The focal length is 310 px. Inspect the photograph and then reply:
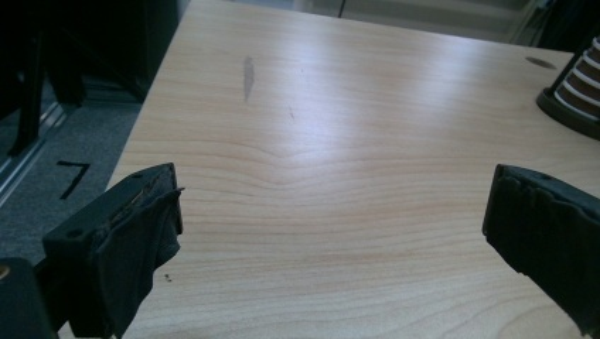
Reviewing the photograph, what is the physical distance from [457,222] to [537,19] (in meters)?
2.037

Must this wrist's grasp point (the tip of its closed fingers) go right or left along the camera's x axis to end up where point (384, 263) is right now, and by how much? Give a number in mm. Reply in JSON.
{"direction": "right", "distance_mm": 31}

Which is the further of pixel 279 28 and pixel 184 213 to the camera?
pixel 279 28

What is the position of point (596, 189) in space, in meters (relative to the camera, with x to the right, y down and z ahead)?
(0.227, 0.016, 0.233)

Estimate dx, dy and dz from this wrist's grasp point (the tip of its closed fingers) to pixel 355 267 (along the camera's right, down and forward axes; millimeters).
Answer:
(16, 44, 33)

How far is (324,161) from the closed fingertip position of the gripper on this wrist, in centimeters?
9.1

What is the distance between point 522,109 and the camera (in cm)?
33.1

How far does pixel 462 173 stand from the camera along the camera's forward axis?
0.219 meters

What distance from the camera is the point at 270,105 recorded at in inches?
9.59

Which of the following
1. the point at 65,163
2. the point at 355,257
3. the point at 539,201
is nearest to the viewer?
the point at 539,201

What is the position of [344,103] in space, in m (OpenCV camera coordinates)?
(0.039, -0.058, 0.268)

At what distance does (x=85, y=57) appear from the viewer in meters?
1.206

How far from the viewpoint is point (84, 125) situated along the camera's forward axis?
1170 mm

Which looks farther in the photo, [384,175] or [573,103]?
[573,103]

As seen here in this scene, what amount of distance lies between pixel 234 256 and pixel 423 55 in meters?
0.389

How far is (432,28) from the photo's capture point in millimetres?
1679

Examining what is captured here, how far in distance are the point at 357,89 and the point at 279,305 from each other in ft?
0.735

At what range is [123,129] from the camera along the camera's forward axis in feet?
3.919

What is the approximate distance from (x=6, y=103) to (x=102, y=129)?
28.7cm

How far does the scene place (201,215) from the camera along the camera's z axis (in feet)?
0.501

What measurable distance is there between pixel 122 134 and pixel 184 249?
1.221 metres

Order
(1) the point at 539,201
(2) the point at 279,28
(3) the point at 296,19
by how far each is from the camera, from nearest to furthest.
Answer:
(1) the point at 539,201 → (2) the point at 279,28 → (3) the point at 296,19

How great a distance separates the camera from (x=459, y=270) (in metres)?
0.154

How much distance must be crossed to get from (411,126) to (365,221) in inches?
4.91

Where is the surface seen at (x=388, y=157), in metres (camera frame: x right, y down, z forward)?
(0.063, -0.009, 0.218)

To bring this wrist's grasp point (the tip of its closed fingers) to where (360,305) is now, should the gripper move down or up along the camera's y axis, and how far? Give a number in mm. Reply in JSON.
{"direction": "down", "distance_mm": 56}
